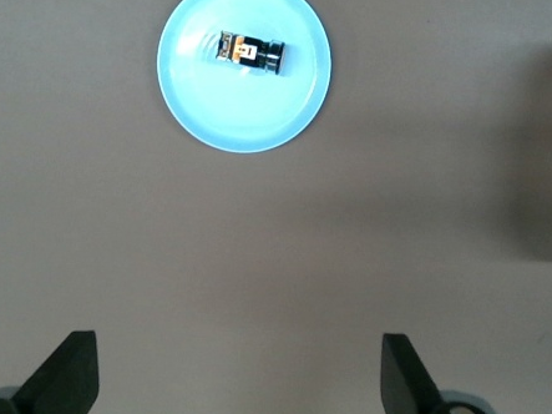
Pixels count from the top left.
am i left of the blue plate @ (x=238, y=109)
Nope
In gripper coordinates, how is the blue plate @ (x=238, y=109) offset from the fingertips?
2.5 cm to the left, 10.5 cm up and 38.4 cm forward
